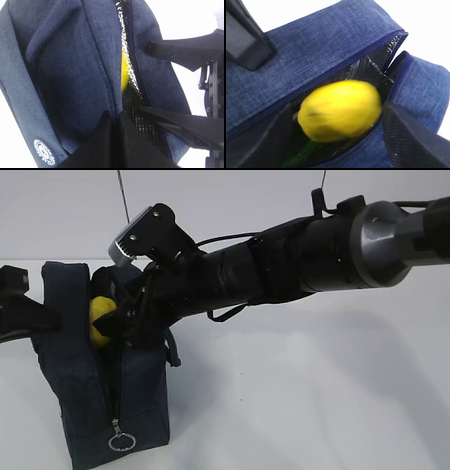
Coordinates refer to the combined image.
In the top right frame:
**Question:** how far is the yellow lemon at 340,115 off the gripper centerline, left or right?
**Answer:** 2 mm right

